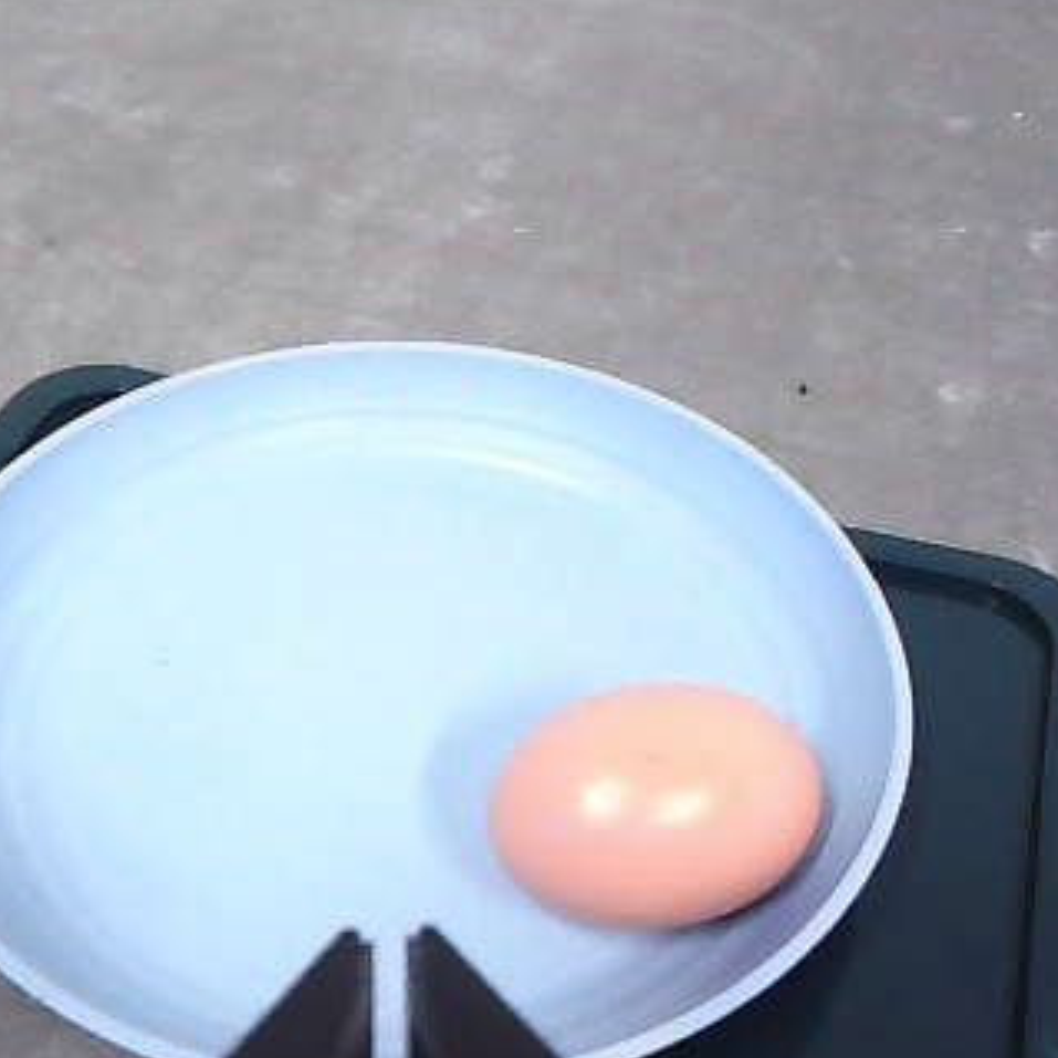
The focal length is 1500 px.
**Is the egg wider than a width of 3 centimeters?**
Yes

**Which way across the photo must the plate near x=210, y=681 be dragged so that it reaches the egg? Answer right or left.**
Right

